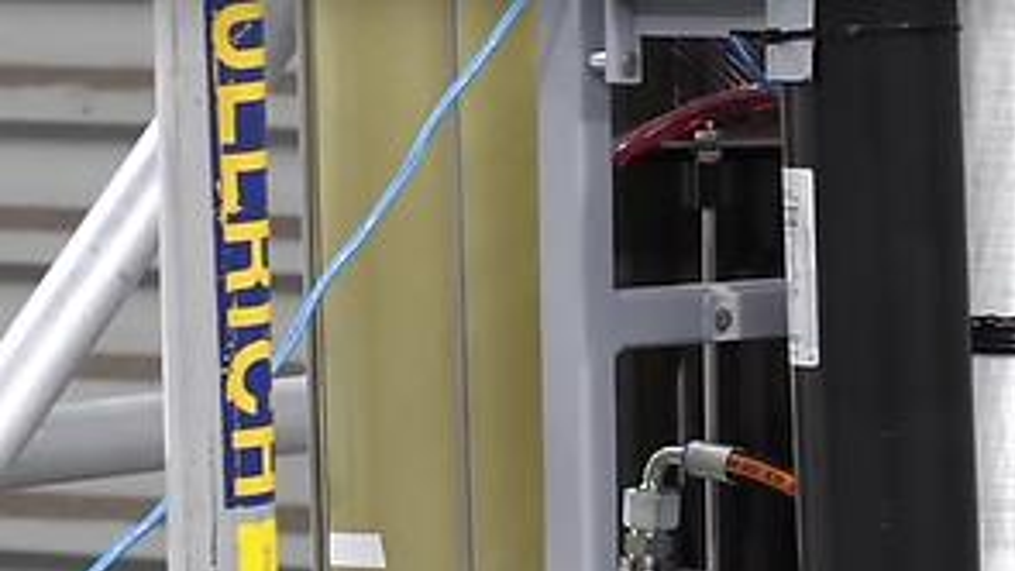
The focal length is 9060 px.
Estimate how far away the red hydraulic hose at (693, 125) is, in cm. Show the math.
Opposite edges: (612, 160), (767, 88)
Physical size ≈ 16.1 cm
Apparent size = sqrt((767 - 612)^2 + (160 - 88)^2) = 171 px
Depth = focal length * physical size / apparent size = 9060 * 16.1 / 171 = 853.0 cm
